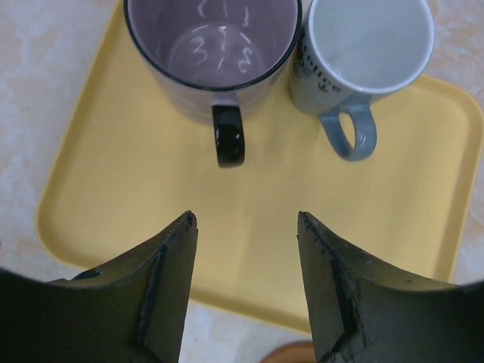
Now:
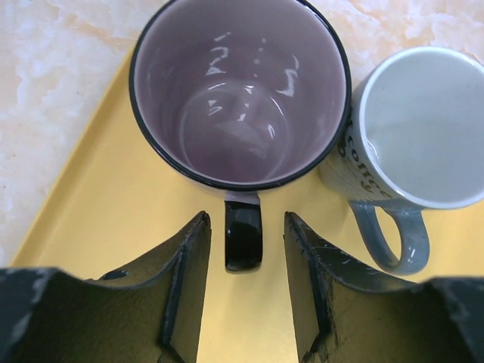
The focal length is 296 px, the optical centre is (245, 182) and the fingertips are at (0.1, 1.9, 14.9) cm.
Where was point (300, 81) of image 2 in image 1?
[259, 6]
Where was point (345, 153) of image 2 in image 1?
[303, 62]
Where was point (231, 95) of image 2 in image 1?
[209, 37]
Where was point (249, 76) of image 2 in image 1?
[222, 17]
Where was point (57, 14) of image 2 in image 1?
out of view
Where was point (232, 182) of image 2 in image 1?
[216, 85]
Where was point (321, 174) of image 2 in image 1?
[291, 94]
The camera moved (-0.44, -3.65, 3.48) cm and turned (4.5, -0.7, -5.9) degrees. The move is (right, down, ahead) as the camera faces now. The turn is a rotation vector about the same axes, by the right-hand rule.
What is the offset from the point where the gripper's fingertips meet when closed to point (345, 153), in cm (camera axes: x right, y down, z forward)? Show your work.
In image 1: (303, 62)
Lens distortion: small
Without the rotation = (303, 62) rotated by (-4.5, 0.7, 5.9) degrees = (316, 95)
Disparity in y = 95 - 153 = -58 px
Pixels from centre = 95 - 182 = -87 px
Depth = (focal length · move down - pixels from centre · move ahead) / disparity = (296 · (-3.65) - (-87) · 3.48) / (-58) = (-1080.4 - (-302.76)) / (-58) = -777.64 / (-58) = 13.4 cm
Right of the camera = (x - centre x) · depth / focal length = (345 - 245) · 13.4 / 296 = 4.5 cm
Down from the camera = (y - centre y) · depth / focal length = (153 - 182) · 13.4 / 296 = -1.3 cm
Offset = (right, down, depth) - fingertips = (4.5, -1.3, 13.4) - (0.1, 1.9, 14.9) = (4.4, -3.2, -1.5) cm
If I closed now, would that point be between the fingertips? no
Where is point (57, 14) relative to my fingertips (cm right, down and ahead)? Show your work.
In image 1: out of view, so can't triangulate
Estimated depth ≈ 20.6 cm
Right of the camera ≈ -13.3 cm
Down from the camera ≈ -11.8 cm
Offset = (right, down, depth) - fingertips = (-13.3, -11.8, 20.6) - (0.1, 1.9, 14.9) = (-13.4, -13.7, 5.7) cm
If I closed now, would that point be between the fingertips? no
